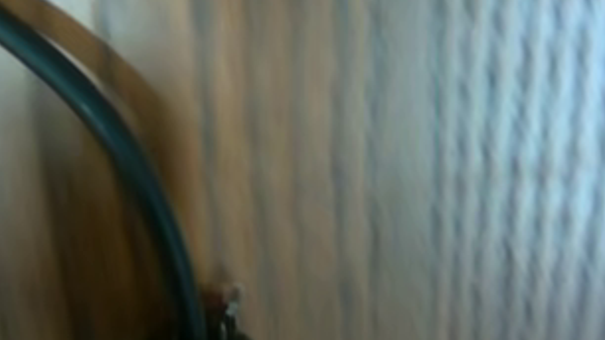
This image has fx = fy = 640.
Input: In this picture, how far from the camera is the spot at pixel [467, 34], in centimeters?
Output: 8.3 centimeters
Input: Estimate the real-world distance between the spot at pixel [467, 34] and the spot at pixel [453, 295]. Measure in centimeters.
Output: 3.8 centimeters
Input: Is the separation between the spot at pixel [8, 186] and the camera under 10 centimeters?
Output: yes
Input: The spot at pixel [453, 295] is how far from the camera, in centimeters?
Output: 9.9 centimeters
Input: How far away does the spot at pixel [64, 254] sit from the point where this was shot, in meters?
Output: 0.087 meters
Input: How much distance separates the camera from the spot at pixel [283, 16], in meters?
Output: 0.078 meters
